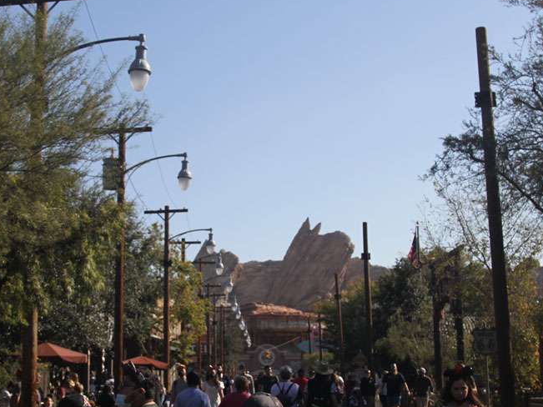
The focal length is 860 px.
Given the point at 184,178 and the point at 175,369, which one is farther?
the point at 175,369

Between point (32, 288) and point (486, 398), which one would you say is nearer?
point (32, 288)

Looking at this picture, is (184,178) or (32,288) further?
(184,178)

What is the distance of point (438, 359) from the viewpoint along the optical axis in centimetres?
3113

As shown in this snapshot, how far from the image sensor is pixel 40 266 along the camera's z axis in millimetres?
16460

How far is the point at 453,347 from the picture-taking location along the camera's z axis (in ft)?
126

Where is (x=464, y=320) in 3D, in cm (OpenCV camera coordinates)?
(789, 481, 3564)

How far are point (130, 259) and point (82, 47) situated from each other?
1216 inches

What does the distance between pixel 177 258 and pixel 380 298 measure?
20.8 m

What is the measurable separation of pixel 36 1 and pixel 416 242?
2500 cm

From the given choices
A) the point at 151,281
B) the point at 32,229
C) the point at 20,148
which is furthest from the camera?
the point at 151,281

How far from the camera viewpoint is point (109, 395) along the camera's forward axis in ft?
65.3

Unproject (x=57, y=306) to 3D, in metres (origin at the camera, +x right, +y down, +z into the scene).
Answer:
(-8.46, 4.08, 33.75)

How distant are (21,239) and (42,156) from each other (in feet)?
7.27

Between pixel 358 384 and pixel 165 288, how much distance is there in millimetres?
12681

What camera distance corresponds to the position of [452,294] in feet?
92.0

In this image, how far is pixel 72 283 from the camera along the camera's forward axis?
17322 mm

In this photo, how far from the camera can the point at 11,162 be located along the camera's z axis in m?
12.3

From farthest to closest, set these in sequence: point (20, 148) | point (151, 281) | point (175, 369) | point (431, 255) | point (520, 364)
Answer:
point (175, 369), point (151, 281), point (431, 255), point (520, 364), point (20, 148)

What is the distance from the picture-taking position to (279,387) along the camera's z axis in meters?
14.7

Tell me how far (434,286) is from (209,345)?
4452cm

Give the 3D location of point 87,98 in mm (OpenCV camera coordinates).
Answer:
(-3064, -1740, 14190)

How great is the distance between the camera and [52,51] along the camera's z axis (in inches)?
569
